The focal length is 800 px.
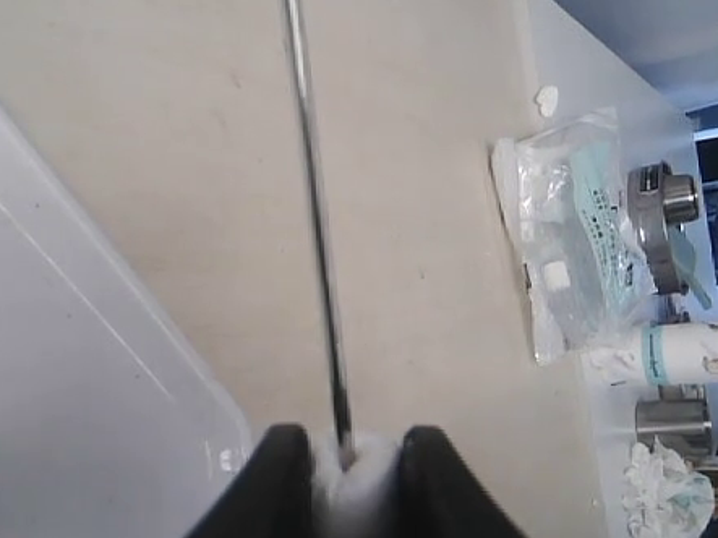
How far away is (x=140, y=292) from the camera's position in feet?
0.976

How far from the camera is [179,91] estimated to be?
34.8 centimetres

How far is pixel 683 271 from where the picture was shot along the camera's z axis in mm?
1233

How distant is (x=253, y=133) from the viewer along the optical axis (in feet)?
1.292

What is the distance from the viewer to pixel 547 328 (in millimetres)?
718

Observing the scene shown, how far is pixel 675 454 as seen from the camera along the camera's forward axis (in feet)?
3.274

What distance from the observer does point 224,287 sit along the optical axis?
0.353m

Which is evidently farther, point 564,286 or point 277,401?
point 564,286

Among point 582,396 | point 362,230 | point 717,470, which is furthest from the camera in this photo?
point 717,470

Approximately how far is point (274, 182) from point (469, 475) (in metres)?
0.316

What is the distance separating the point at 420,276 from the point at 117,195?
0.270 m

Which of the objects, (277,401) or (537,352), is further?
(537,352)

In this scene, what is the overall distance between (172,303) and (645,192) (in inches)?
40.36

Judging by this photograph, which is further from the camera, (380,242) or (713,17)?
(713,17)

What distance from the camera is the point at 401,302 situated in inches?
19.95

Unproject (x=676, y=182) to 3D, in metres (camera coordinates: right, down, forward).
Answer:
(0.482, -0.132, 1.224)

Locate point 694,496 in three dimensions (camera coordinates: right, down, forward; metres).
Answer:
(0.414, 0.281, 1.001)

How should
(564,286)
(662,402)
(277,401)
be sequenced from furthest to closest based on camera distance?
1. (662,402)
2. (564,286)
3. (277,401)

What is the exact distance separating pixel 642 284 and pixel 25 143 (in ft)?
2.454

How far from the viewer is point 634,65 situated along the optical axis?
1.467m

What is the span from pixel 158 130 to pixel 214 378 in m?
0.106

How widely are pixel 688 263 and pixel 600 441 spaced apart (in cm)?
50.5

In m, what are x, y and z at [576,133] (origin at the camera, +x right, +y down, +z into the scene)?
(0.215, -0.134, 0.794)
